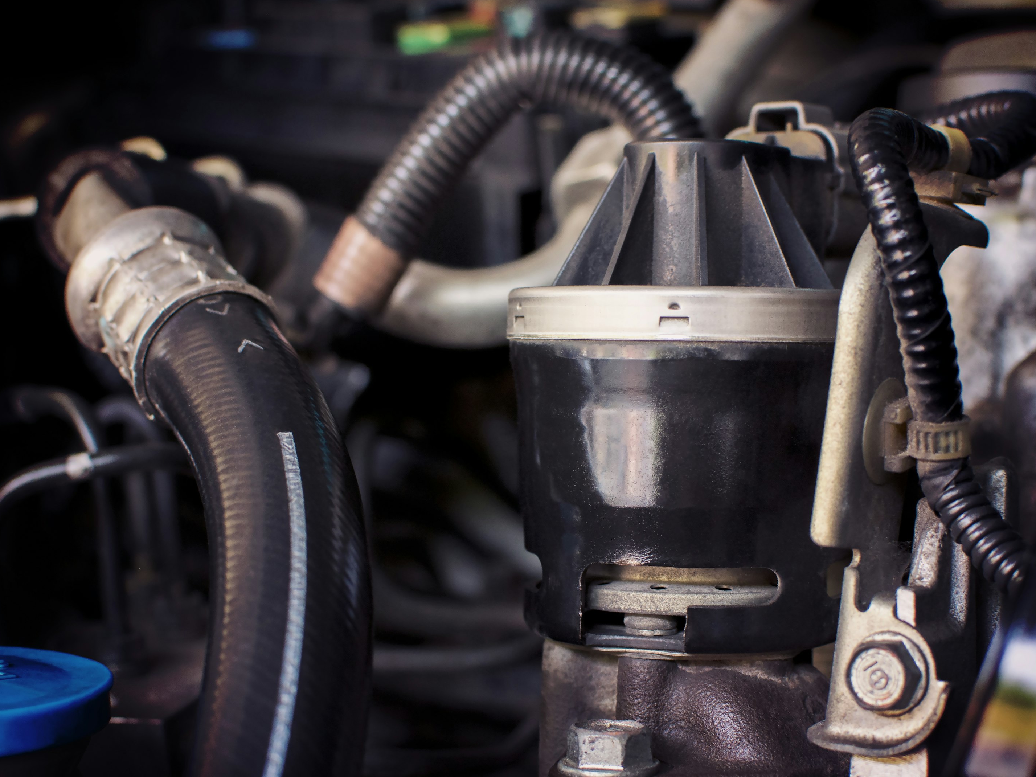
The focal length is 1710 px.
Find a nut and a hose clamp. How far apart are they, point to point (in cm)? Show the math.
Nut: at (610, 751), depth ≈ 32.5 cm
Hose clamp: at (146, 285), depth ≈ 37.1 cm
Offset across the image ≈ 13.6 cm
Depth offset = 37.1 − 32.5 = 4.6 cm
Distance = √(offset across the image² + depth offset²) = √(13.6² + 4.6²) = 14.4 cm
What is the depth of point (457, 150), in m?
0.409
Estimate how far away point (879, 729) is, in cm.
31.8
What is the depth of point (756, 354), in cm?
32.1
